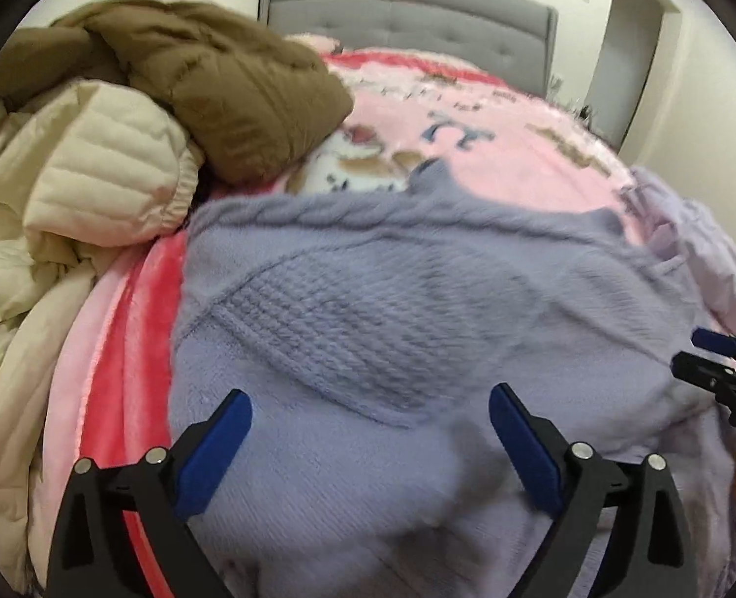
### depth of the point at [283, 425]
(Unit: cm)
11.6cm

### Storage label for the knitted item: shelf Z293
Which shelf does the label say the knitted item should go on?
The label says it should go on shelf Z293.

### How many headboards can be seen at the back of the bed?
One headboard.

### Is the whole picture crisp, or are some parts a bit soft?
Some parts are soft, with the knitted fabric looking blurry in places.

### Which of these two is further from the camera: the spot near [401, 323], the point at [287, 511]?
the spot near [401, 323]

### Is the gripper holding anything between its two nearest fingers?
No, the two nearest fingers are open and nothing is gripped between them.

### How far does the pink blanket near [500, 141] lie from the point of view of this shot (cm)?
43.9cm

